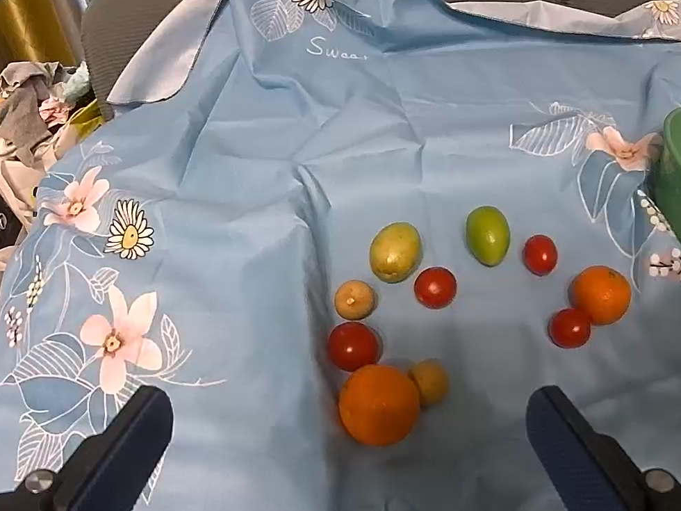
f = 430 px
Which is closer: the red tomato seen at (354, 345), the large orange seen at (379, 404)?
The nearer one is the large orange.
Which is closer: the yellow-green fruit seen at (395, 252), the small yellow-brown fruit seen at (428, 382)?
The nearer one is the small yellow-brown fruit.
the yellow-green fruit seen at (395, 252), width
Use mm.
Something like 37 mm.
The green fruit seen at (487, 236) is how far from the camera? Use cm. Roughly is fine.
Maybe 29 cm.
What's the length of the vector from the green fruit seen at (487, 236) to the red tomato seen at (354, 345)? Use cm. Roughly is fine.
Estimated: 12 cm.
